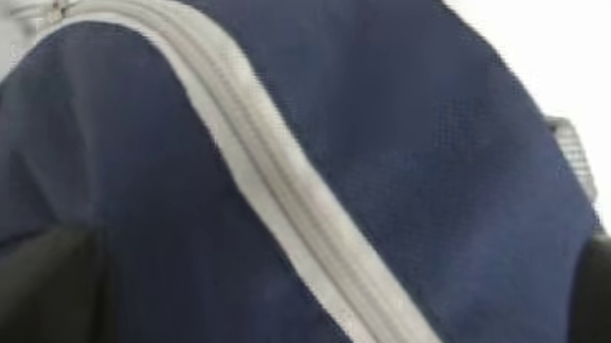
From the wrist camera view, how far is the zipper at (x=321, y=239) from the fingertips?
0.011 m

